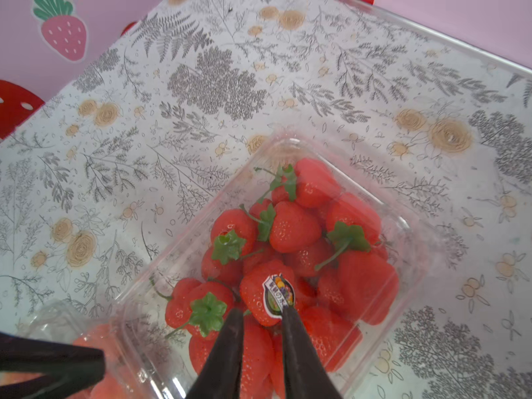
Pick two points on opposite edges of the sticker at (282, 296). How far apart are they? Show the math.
True span ~ 1.8 cm
Edge pixels: (263, 297), (294, 296)
Span in pixels = sqrt((294 - 263)**2 + (297 - 296)**2) = 31 px
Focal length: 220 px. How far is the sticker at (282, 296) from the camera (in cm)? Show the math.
Distance = focal length * true span / span in pixels = 220 * 1.8 / 31 = 12.8 cm
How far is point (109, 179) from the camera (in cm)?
29.3
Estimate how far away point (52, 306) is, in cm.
24.8
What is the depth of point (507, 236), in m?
0.204
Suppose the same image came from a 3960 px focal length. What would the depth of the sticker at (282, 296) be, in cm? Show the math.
Distance = focal length * true span / span in pixels = 3960 * 1.8 / 31 = 229.9 cm
